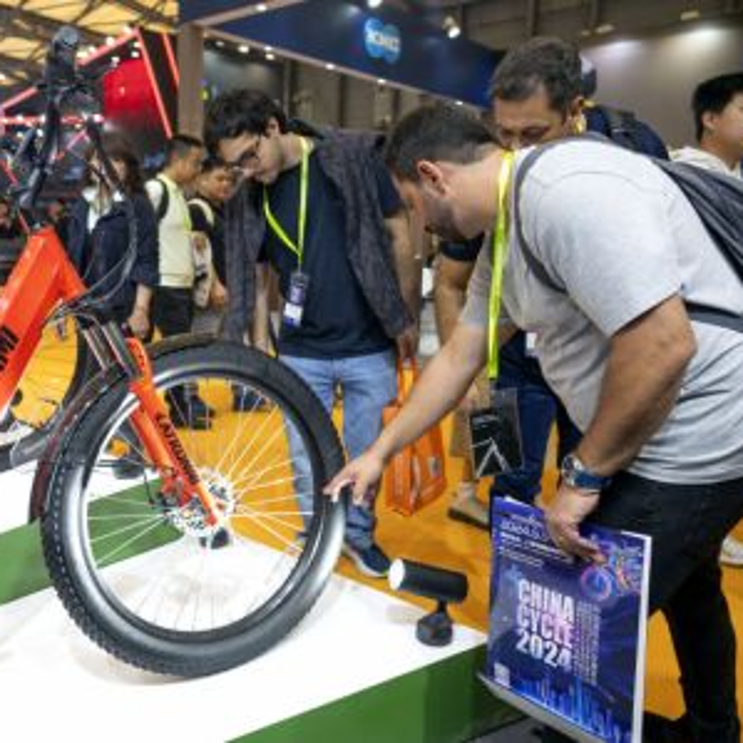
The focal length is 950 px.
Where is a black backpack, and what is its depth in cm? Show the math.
Location: (624, 130)
Endpoints: (587, 110), (667, 152)
Apparent size = √((667 − 587)² + (152 − 110)²) = 90 px
Real size ≈ 24.6 cm
Distance = focal length × real size ÷ apparent size = 950 × 24.6 ÷ 90 = 259.7 cm
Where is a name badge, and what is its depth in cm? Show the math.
Location: (495, 436)
Endpoints: (488, 475), (503, 391)
Apparent size = √((503 − 488)² + (475 − 391)²) = 85 px
Real size ≈ 18.4 cm
Distance = focal length × real size ÷ apparent size = 950 × 18.4 ÷ 85 = 205.6 cm
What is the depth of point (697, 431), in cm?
166.3
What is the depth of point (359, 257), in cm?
266.5
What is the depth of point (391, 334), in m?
2.746
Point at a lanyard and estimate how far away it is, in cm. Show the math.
Location: (498, 269)
Endpoints: (490, 378), (508, 152)
Apparent size = √((508 − 490)² + (378 − 152)²) = 227 px
Real size ≈ 43.9 cm
Distance = focal length × real size ÷ apparent size = 950 × 43.9 ÷ 227 = 183.7 cm
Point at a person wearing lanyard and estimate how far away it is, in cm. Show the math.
Location: (321, 269)
Endpoints: (272, 100), (386, 567)
Apparent size = √((386 − 272)² + (567 − 100)²) = 481 px
Real size ≈ 138.2 cm
Distance = focal length × real size ÷ apparent size = 950 × 138.2 ÷ 481 = 273.0 cm
